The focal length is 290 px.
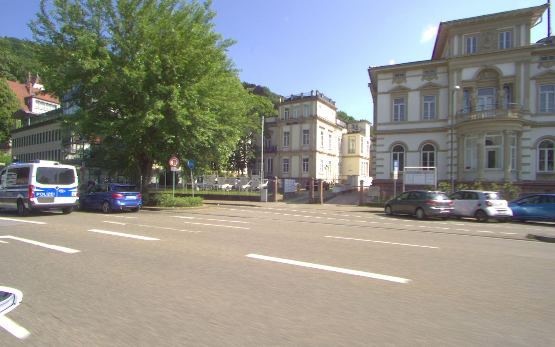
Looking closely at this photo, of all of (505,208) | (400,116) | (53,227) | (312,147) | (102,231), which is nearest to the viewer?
(102,231)

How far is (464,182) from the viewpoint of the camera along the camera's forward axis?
22.8m

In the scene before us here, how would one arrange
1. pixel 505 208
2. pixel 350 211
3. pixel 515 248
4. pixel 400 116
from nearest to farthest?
1. pixel 515 248
2. pixel 505 208
3. pixel 350 211
4. pixel 400 116

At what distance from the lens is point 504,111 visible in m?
21.2

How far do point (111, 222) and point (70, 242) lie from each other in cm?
429

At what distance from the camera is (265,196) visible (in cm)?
2483

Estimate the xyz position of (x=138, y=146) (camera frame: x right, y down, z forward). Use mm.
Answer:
(-9970, -1858, 20814)

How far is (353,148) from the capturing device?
172 ft

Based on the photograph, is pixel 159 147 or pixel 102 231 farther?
pixel 159 147

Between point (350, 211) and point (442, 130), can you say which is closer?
point (350, 211)

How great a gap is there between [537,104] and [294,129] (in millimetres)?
29694

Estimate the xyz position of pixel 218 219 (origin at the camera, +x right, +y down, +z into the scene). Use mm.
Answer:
(-2633, 1967, 12893)

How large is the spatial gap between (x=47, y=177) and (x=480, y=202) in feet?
67.9

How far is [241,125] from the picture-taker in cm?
2043

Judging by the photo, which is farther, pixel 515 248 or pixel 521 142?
pixel 521 142

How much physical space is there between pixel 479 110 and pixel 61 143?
58.1 metres

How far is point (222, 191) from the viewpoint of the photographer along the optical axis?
28195mm

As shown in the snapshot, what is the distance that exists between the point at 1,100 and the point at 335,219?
314 feet

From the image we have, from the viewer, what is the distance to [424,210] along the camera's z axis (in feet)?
47.4

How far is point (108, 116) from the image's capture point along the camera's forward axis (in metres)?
19.6

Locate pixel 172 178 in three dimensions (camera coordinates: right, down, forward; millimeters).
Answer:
(-11791, 528, 32670)

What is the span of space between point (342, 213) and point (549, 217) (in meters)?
9.69

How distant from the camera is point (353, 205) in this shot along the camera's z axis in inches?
888
